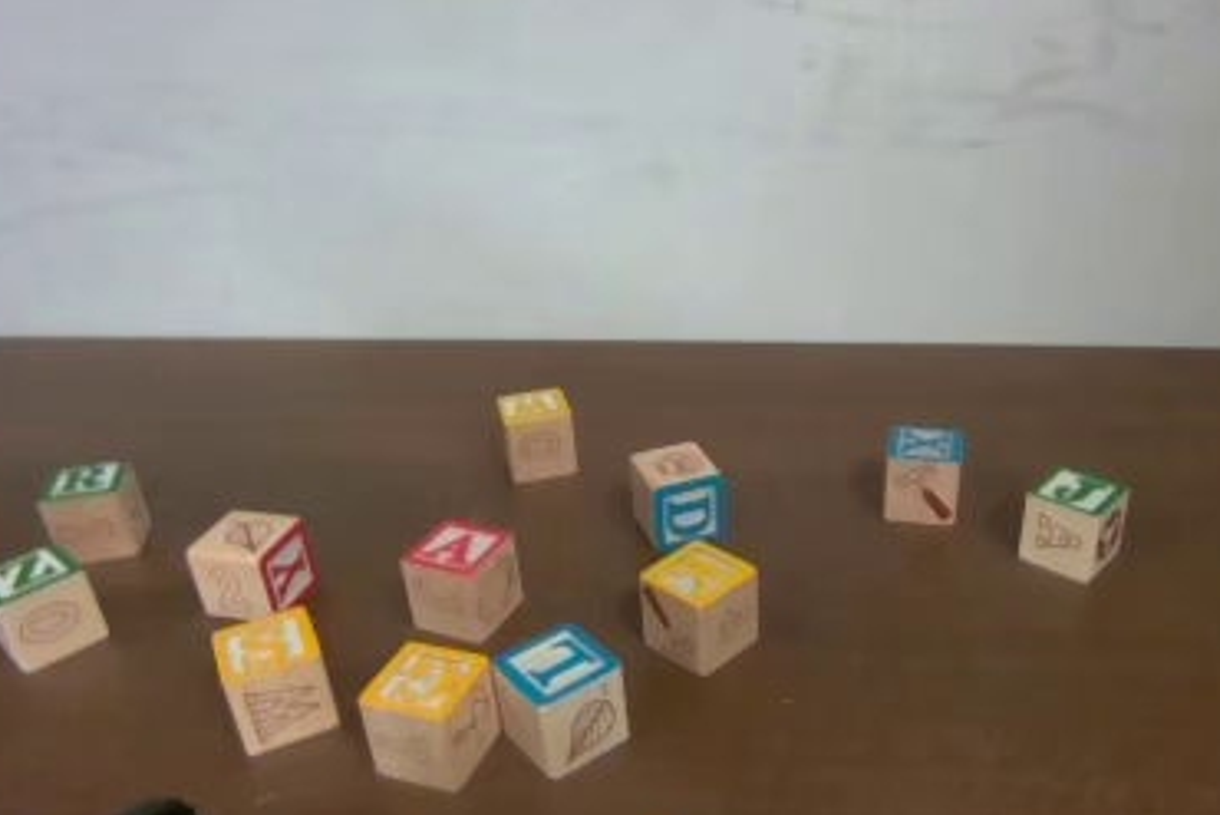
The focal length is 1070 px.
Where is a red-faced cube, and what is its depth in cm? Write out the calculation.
Position in the image: (255, 559)
Edge pixels: (195, 582), (307, 545)
Size in pixels = sqrt((307 - 195)**2 + (582 - 545)**2) = 118 px
Real size ~ 4.2 cm
Distance = focal length * real size / size in pixels = 1070 * 4.2 / 118 = 38.1 cm
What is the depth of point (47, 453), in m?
0.53
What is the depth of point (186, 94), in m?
0.59
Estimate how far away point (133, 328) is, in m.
0.67
